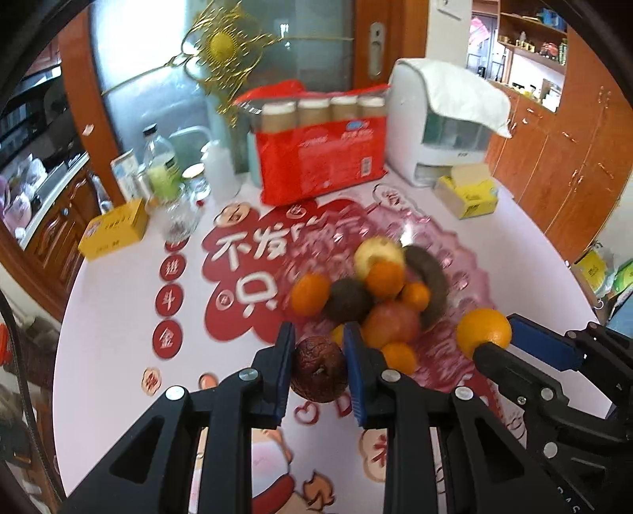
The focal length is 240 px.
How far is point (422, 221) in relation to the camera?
0.34 metres

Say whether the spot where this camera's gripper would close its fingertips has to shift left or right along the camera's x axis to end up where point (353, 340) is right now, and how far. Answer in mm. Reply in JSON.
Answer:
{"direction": "right", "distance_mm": 18}

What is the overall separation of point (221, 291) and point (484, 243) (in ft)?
1.61

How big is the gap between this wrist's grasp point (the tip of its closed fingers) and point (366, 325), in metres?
0.14

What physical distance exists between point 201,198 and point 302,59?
0.40m

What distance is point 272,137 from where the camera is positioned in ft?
1.15

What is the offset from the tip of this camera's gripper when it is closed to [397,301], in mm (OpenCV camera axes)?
(93, 3, 131)

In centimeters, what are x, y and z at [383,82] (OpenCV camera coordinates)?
(17.3, -46.6, 46.0)

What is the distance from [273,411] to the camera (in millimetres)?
69

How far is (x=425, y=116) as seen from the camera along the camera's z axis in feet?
1.19

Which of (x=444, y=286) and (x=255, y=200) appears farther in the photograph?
(x=255, y=200)

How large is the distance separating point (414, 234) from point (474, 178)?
0.845 ft

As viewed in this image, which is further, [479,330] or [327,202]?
[327,202]

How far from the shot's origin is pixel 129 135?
0.40 metres

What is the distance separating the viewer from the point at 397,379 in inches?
2.96

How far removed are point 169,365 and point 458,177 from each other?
2.029 feet

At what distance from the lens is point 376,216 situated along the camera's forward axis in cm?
35.7

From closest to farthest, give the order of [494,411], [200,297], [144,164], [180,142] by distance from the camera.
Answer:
[494,411] < [200,297] < [144,164] < [180,142]

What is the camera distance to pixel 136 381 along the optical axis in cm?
24.8

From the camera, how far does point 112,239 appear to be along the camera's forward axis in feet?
1.26

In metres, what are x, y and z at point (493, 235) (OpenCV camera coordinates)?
(0.388, -0.072, 0.422)

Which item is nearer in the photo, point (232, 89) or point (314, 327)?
point (314, 327)

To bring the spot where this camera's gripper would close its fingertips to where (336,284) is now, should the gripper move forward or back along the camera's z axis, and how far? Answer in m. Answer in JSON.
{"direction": "forward", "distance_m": 0.147}

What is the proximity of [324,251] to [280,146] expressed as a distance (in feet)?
0.64

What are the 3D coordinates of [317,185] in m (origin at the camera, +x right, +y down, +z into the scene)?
(0.005, -0.161, 0.452)

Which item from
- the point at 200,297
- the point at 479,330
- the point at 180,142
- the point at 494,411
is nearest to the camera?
the point at 479,330
